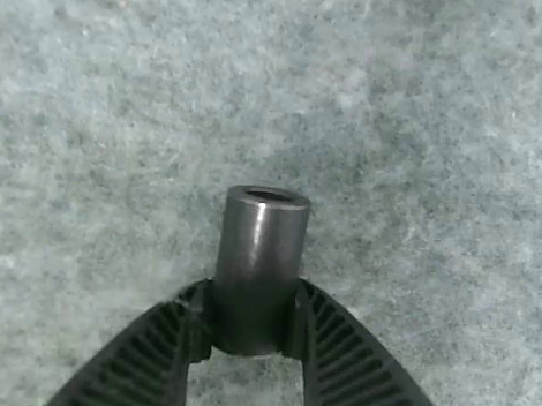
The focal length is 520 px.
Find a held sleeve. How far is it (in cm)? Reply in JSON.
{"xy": [261, 247], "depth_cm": 11.5}
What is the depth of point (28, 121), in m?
0.130
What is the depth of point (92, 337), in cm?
13.3
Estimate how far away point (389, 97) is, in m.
0.144
